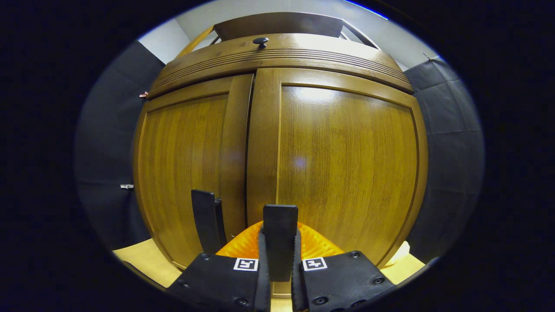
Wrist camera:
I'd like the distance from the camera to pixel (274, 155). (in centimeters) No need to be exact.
15 cm.
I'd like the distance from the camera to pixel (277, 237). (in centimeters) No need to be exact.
10 cm.
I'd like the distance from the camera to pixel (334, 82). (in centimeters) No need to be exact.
14 cm.
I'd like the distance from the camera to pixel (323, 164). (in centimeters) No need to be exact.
15 cm.
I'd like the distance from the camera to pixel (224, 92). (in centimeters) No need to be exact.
16 cm.
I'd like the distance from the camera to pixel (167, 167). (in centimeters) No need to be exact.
17 cm.
